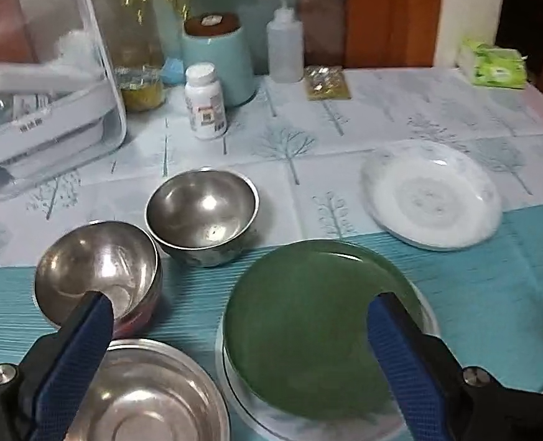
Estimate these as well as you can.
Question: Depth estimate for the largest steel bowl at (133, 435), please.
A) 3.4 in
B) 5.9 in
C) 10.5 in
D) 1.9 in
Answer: C

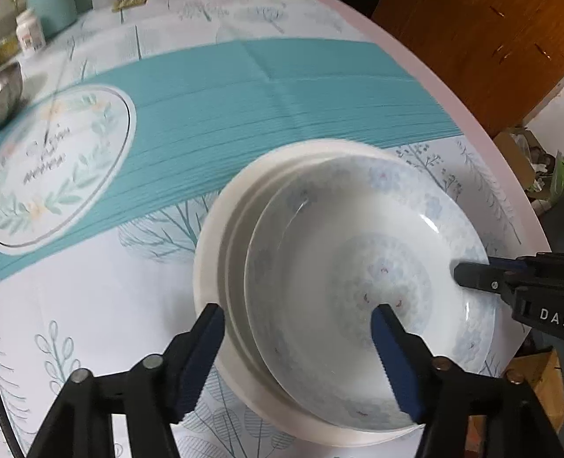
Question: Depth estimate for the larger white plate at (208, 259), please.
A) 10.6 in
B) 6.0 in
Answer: B

